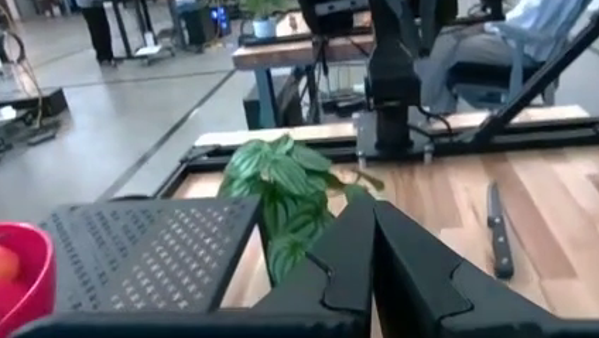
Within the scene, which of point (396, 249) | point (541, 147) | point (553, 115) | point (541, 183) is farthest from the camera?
point (553, 115)

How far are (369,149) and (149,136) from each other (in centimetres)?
340.7

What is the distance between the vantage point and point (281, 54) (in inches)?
73.70

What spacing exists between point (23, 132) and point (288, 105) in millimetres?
3266

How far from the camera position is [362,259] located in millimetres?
76

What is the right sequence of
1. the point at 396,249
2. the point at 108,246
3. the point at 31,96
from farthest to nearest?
the point at 31,96, the point at 108,246, the point at 396,249

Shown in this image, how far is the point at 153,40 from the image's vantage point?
628.6 centimetres

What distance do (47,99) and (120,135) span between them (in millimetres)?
1355

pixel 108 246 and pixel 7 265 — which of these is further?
pixel 108 246

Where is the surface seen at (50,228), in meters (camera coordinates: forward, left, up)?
(0.449, 0.235, -0.055)

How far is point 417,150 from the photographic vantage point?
74.1 cm

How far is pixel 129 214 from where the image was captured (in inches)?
17.50

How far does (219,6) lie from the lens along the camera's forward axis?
6.046 meters

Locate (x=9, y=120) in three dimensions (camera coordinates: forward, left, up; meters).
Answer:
(4.280, 2.618, 0.440)

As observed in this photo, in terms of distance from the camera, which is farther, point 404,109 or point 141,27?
point 141,27

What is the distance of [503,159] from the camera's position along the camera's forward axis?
2.326 ft

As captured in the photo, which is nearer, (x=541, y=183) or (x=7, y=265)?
(x=7, y=265)

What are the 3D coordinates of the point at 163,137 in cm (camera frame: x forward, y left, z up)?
(379.3, 110.0, 25.7)

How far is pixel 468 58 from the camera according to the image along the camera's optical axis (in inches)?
87.04

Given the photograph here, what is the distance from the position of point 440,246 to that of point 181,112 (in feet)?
14.441

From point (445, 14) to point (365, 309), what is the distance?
1.206 feet

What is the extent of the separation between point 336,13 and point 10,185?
3642 mm

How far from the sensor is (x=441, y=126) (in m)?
0.818
